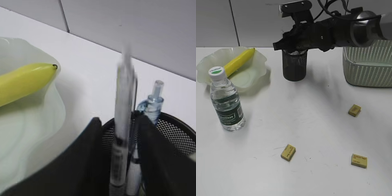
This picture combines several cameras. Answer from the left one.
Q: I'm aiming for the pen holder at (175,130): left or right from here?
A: right
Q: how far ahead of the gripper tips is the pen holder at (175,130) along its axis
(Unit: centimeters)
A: 1.1
